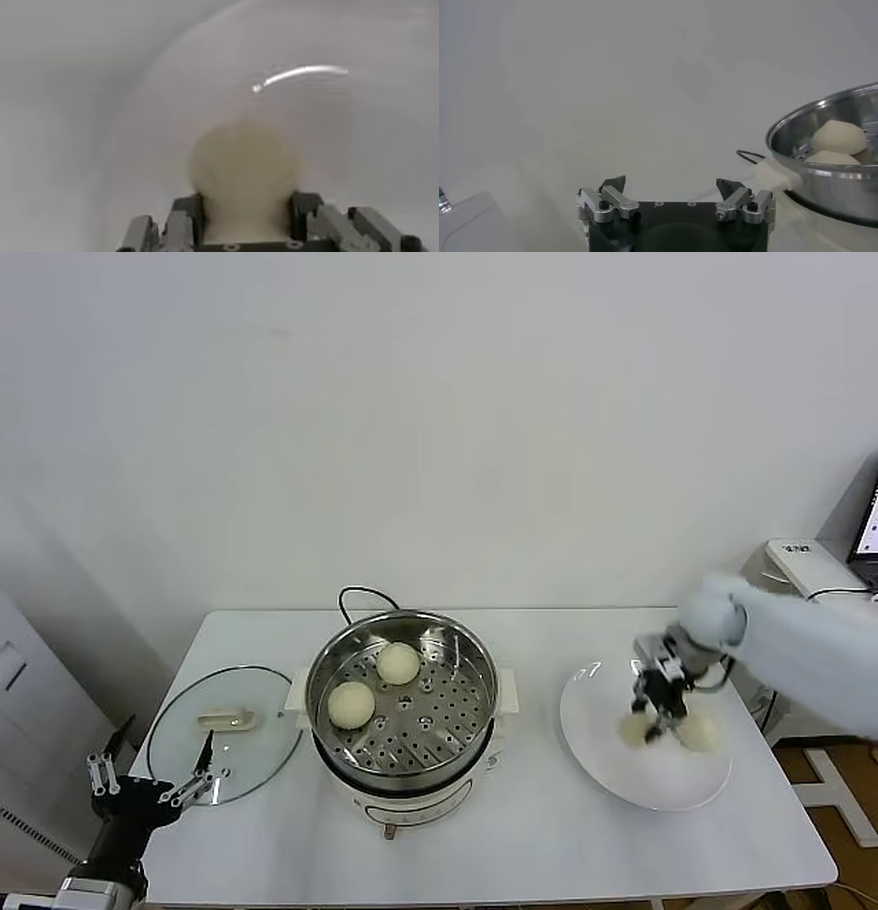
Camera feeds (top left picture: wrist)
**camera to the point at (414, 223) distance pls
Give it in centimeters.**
30.6 cm

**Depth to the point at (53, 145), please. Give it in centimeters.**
31.0 cm

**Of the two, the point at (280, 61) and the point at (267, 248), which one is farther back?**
the point at (280, 61)

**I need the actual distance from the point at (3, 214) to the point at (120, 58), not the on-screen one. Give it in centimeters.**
13.8 cm

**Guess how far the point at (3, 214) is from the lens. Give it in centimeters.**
31.4 cm

